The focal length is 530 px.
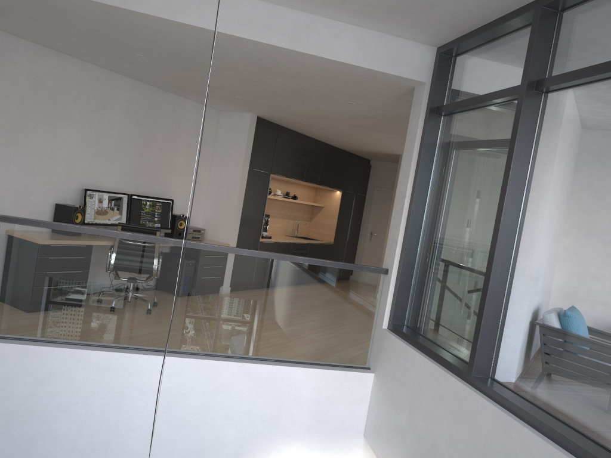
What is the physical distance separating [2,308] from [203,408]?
1.66 m

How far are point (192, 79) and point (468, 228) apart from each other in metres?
3.67

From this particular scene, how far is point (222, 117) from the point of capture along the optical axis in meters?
7.99

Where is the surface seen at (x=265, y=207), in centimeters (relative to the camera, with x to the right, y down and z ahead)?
(-64, -34, 845)

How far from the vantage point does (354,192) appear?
11.2 meters

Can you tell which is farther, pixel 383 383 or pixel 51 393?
pixel 383 383

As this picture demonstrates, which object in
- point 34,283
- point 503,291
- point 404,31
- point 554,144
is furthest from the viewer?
point 404,31

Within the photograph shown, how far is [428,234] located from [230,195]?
4149mm

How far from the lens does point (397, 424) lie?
4011 millimetres

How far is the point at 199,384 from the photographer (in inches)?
164

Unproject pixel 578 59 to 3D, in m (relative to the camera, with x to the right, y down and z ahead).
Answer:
(1.54, -0.95, 2.98)

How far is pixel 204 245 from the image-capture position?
415 cm

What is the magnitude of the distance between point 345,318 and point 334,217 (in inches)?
248

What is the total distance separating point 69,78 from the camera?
583cm

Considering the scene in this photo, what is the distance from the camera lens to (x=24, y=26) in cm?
481

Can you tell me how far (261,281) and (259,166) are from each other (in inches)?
160

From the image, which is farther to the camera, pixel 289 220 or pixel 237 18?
pixel 289 220

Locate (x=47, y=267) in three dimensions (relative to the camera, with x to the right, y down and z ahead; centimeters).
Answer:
(-190, 28, 390)

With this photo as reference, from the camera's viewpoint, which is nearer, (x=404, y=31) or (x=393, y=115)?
(x=404, y=31)

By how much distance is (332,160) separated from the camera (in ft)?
33.1

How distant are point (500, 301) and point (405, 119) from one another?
3403mm

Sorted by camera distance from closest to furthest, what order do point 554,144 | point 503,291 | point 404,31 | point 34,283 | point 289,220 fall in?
point 554,144 → point 503,291 → point 34,283 → point 404,31 → point 289,220

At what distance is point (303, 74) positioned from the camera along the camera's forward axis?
486 centimetres
